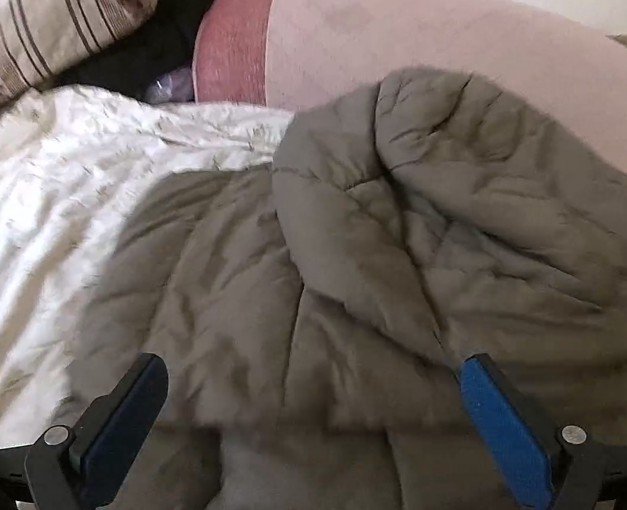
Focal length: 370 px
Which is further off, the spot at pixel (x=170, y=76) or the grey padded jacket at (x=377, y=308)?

The spot at pixel (x=170, y=76).

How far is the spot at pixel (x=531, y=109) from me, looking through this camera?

Estimated at 22.9 centimetres.

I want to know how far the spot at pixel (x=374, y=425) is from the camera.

Roughly 13.1 centimetres from the viewpoint.

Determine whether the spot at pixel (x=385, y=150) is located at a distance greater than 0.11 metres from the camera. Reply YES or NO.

YES

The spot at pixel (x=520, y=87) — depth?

Estimated at 35.3 centimetres.

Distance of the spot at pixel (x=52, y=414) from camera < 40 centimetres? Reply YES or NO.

YES

